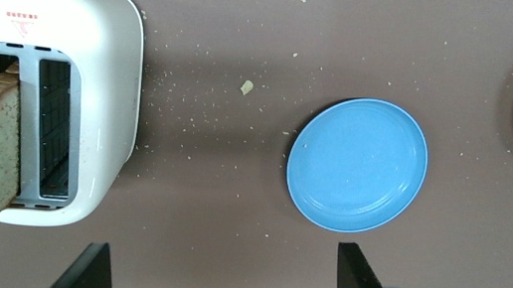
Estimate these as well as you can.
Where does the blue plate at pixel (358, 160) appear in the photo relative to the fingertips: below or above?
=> above
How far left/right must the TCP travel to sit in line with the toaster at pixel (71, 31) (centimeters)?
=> 13.5 to the left
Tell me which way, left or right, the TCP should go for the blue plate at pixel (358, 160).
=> right
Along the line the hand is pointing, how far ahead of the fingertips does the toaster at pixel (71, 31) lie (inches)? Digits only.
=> 6.2
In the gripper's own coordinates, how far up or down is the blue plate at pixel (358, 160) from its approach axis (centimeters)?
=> 4.8 down
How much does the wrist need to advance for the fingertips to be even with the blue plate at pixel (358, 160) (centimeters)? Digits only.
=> 37.4
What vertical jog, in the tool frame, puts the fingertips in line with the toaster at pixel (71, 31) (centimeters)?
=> 10.9 up
